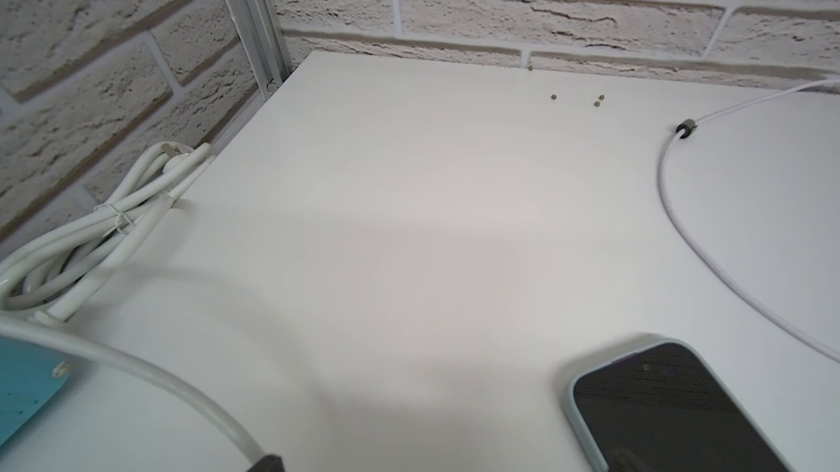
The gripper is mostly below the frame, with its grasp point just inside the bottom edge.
With respect to the fingers, the pale-cased phone at 706,441 is located on the right.
Looking through the camera, the pale-cased phone at 706,441 is about 14.9cm away.
